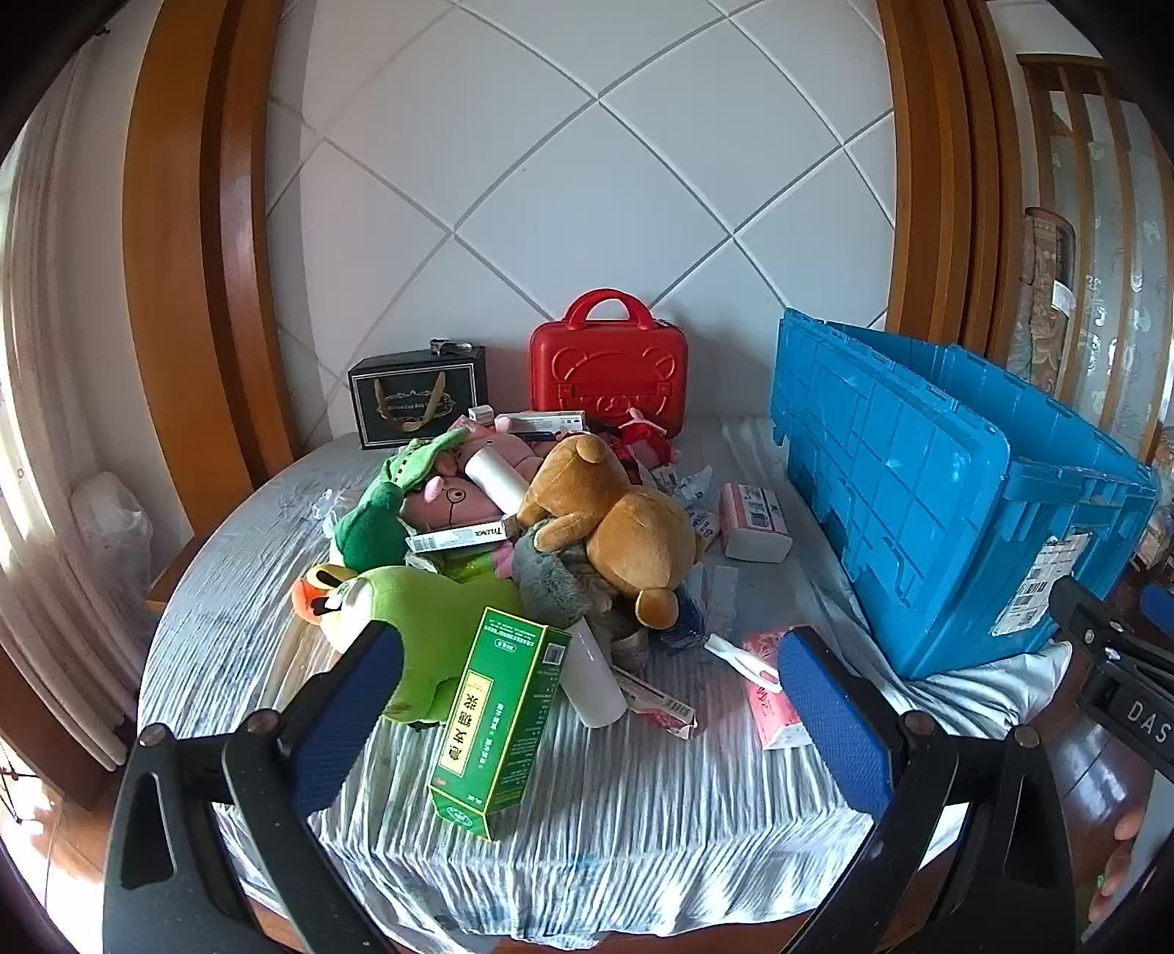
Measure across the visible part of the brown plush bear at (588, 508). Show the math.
Real size: about 16.7 cm
Edges: (537, 471), (684, 576)
Size in the image = sqrt((684 - 537)^2 + (576 - 471)^2) = 181 px
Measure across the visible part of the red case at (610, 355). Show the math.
Real size: about 29.7 cm
Edges: (530, 340), (686, 371)
Size in the image = sqrt((686 - 530)^2 + (371 - 340)^2) = 159 px
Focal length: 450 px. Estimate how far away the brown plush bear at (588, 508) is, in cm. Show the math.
Depth = focal length * real size / size in the image = 450 * 16.7 / 181 = 41.5 cm
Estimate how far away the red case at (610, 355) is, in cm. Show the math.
Depth = focal length * real size / size in the image = 450 * 29.7 / 159 = 84.1 cm
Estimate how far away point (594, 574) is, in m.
0.41
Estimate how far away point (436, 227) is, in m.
0.81
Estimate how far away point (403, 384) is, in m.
0.87
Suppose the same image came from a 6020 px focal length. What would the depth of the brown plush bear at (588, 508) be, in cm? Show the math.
Depth = focal length * real size / size in the image = 6020 * 16.7 / 181 = 555.4 cm
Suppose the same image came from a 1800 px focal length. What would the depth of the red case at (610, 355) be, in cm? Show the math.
Depth = focal length * real size / size in the image = 1800 * 29.7 / 159 = 336.2 cm
